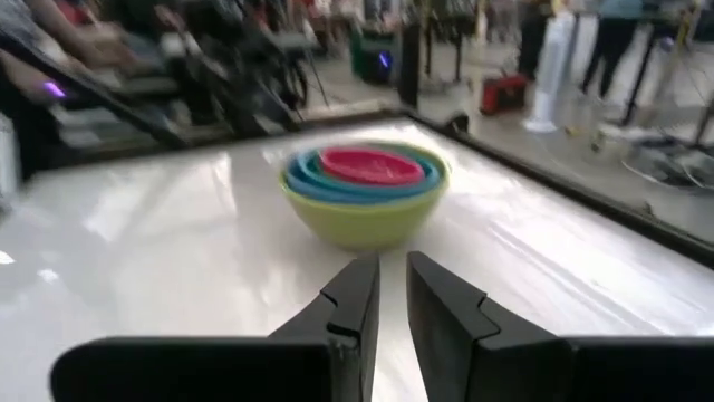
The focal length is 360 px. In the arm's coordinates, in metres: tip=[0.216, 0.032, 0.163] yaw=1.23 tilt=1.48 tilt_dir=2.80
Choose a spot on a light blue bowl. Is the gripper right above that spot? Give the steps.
Light blue bowl: pixel (308, 160)
Going straight down, the gripper lands: below the image
Offset right in the image ≈ -0.070 m
Offset up in the image ≈ 0.293 m
Image right, in the arm's axes = (cos(yaw), sin(yaw)) = (cos(1.23), sin(1.23)) = (0.334, 0.942)
Image up, in the arm's axes = (-sin(yaw), cos(yaw)) = (-0.942, 0.334)
Move = offset right × image right + offset up × image up = -0.070 × (0.334, 0.942) + 0.293 × (-0.942, 0.334) = (-0.299, 0.032) m
Goal = tip + move = (0.216, 0.032) + (-0.299, 0.032) = (-0.083, 0.064) m
Distance to move = √((-0.299)² + 0.032²) = 0.301 m
Lined up (within 0.02 m)? 0.301 ≥ 0.02, so no
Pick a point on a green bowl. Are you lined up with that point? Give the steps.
Green bowl: pixel (360, 228)
Going straight down, the gripper lands: below the image
Offset right in the image ≈ -0.015 m
Offset up in the image ≈ 0.210 m
Image right, in the arm's axes = (cos(yaw), sin(yaw)) = (cos(1.23), sin(1.23)) = (0.334, 0.942)
Image up, in the arm's axes = (-sin(yaw), cos(yaw)) = (-0.942, 0.334)
Move = offset right × image right + offset up × image up = -0.015 × (0.334, 0.942) + 0.210 × (-0.942, 0.334) = (-0.203, 0.056) m
Goal = tip + move = (0.216, 0.032) + (-0.203, 0.056) = (0.013, 0.088) m
Distance to move = √((-0.203)² + 0.056²) = 0.211 m
Lined up (within 0.02 m)? 0.211 ≥ 0.02, so no
